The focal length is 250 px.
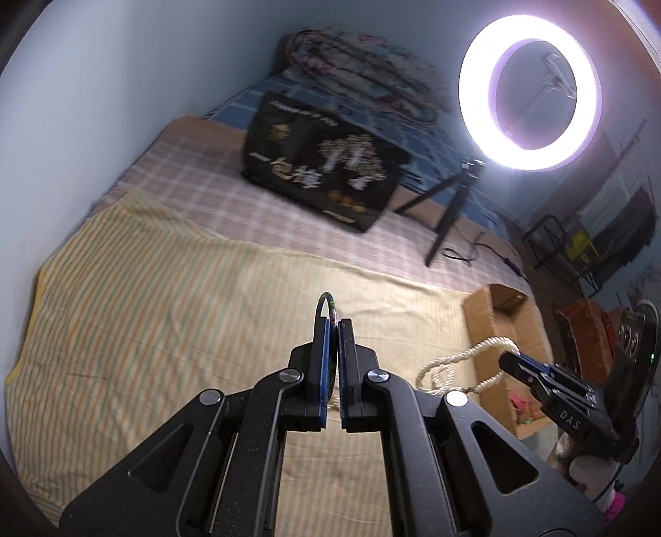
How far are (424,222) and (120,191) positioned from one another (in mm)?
557

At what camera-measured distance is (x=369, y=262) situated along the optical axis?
1.225 feet

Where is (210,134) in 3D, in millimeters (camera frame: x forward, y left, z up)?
(406, 232, 244)

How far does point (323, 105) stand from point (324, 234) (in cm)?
63.4

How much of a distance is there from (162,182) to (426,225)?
493mm

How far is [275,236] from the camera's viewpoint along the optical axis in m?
0.332

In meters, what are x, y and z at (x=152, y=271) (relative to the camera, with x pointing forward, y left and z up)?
(0.232, 0.198, -0.011)

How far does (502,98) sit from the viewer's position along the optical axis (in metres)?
0.232

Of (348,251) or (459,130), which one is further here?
(459,130)

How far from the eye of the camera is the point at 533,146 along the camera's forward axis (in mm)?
277

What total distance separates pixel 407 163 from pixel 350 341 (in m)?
0.304

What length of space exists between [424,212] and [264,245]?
1.217 feet

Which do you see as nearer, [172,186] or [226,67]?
[172,186]

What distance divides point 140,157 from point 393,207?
1.608ft

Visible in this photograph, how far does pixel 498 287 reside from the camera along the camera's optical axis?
1.214 feet

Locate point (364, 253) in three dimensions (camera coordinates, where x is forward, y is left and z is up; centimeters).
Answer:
(38.0, -4.9, 1.3)

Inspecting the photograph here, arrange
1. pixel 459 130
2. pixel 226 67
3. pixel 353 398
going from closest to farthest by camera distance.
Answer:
pixel 353 398
pixel 226 67
pixel 459 130

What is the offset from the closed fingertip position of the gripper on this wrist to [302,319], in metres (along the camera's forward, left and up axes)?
(0.148, 0.032, -0.031)

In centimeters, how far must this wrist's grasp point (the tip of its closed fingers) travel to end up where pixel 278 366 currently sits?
13.9

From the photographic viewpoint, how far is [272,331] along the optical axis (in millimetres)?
258

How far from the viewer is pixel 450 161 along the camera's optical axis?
94.2 centimetres

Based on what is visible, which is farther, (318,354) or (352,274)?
(352,274)

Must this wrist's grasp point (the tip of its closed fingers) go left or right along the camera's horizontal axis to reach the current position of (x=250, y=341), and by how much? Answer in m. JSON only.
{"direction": "left", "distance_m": 0.082}

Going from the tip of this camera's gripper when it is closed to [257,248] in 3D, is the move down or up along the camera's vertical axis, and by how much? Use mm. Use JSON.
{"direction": "up", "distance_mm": 51}

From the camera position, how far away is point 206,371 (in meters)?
0.205

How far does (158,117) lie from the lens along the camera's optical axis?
0.322 metres

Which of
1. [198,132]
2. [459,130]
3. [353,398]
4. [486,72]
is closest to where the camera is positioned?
[353,398]
